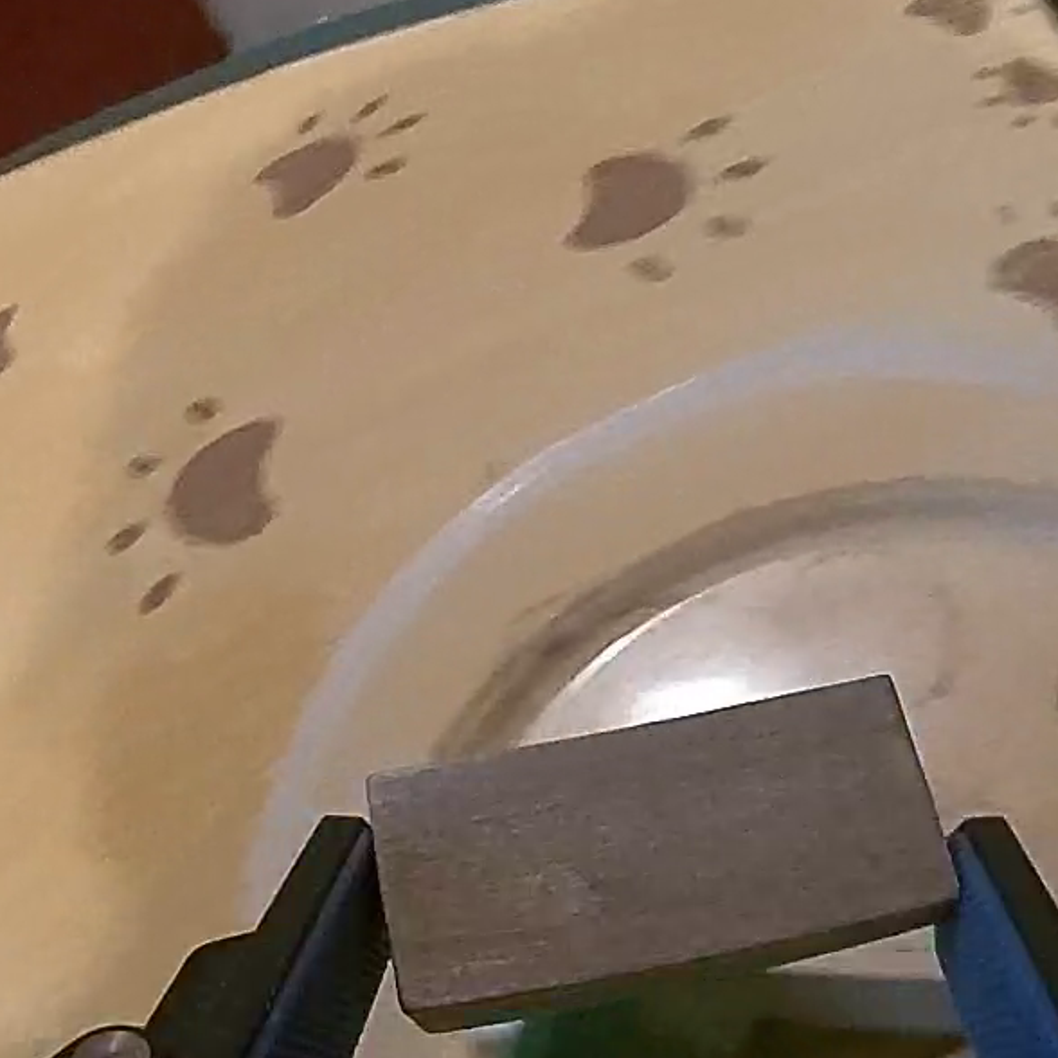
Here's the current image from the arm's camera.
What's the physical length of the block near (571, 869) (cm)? 5.9 cm
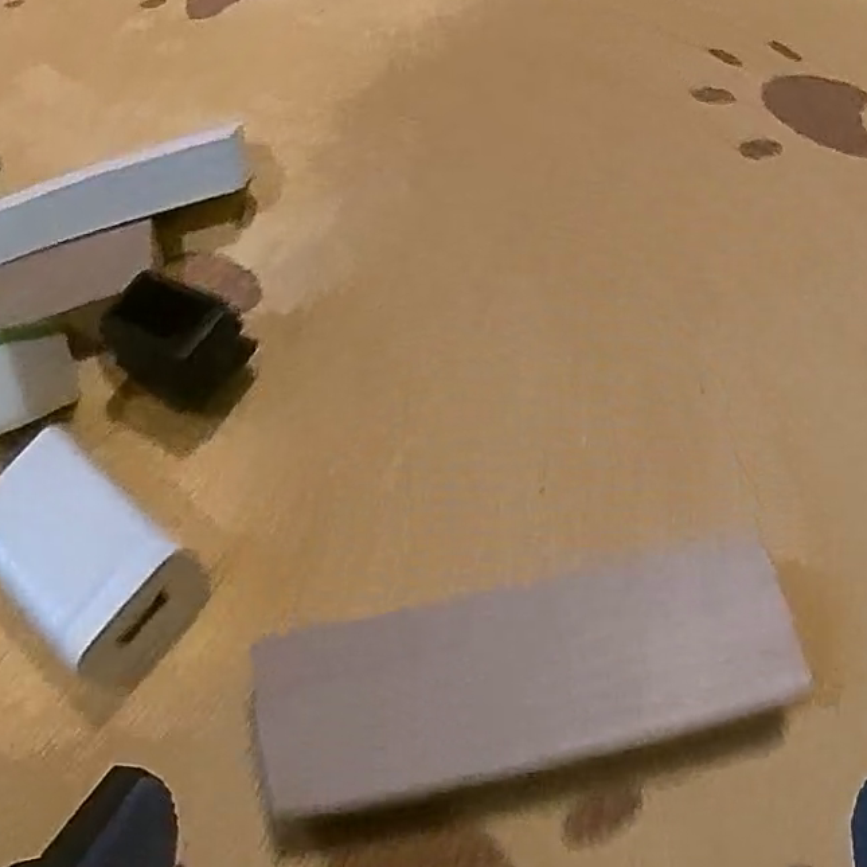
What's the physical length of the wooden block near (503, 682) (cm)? 8.8 cm
